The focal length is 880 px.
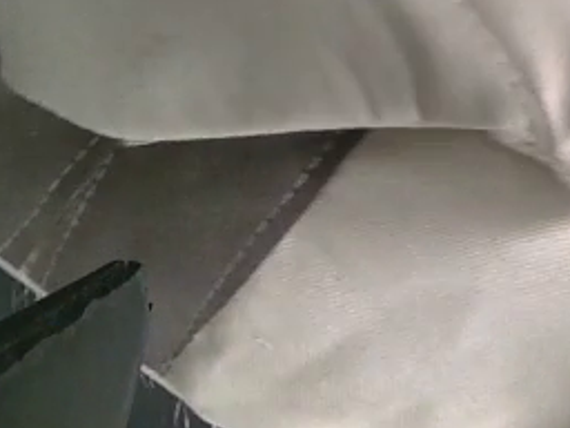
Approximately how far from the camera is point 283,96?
165mm

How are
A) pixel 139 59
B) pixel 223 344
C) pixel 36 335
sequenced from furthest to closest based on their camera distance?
1. pixel 223 344
2. pixel 139 59
3. pixel 36 335

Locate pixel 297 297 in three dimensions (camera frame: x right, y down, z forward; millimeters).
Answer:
(3, 17, 186)

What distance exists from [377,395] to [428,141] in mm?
59

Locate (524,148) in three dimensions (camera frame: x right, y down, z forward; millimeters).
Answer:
(45, -12, 160)

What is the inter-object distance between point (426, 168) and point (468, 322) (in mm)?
33

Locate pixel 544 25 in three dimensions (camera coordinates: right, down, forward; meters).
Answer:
(0.047, -0.034, 0.151)

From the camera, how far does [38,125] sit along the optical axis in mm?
191

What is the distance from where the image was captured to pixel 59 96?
0.569ft

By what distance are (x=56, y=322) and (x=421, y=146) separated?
0.08 m

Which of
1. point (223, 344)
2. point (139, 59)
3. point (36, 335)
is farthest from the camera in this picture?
point (223, 344)

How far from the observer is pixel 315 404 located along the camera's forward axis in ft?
0.64

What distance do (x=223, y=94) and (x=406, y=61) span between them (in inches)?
1.38

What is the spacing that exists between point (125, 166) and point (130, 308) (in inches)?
2.03

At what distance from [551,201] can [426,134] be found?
1.08 inches

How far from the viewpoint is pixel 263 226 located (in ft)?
0.60

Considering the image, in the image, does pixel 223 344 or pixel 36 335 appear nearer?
pixel 36 335

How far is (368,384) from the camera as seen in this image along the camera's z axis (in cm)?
19.0

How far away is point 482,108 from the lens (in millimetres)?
156

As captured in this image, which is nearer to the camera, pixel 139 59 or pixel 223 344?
pixel 139 59

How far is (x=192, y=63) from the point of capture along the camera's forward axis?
167mm

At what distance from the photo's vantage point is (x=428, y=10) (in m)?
0.15
